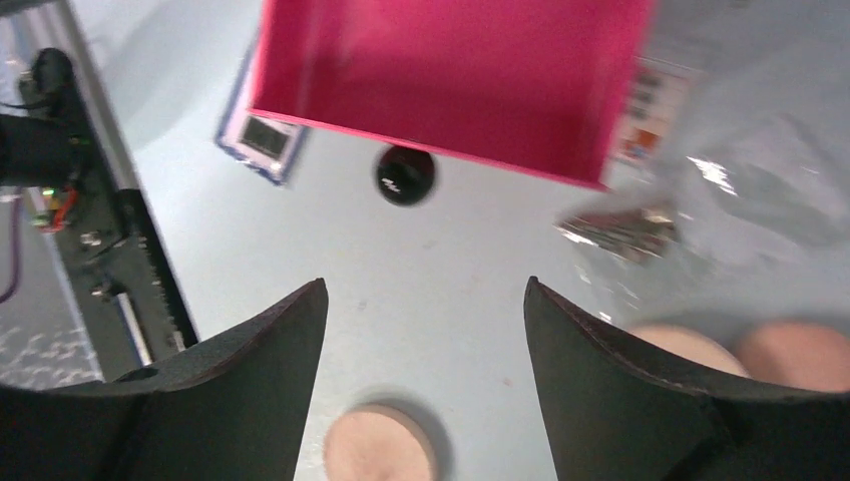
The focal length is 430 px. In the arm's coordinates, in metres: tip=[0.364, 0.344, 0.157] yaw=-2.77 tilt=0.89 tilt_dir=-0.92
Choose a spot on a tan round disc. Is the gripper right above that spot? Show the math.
Tan round disc: pixel (376, 441)
Spot straight below the gripper: (495, 256)
Error right in the picture ≈ -0.084 m
Error up in the picture ≈ -0.135 m
Picture right, in the arm's axes = (cos(yaw), sin(yaw)) = (cos(-2.77), sin(-2.77)) = (-0.932, -0.363)
Picture up, in the arm's axes = (-sin(yaw), cos(yaw)) = (0.363, -0.932)
Move = error right · picture right + error up · picture up = -0.084 · (-0.932, -0.363) + (-0.135) · (0.363, -0.932) = (0.029, 0.156) m
Target = tip + move = (0.364, 0.344) + (0.029, 0.156) = (0.393, 0.500) m
Length of the move = √(0.029² + 0.156²) = 0.159 m
Lined up (within 0.02 m)? 0.159 ≥ 0.02, so no
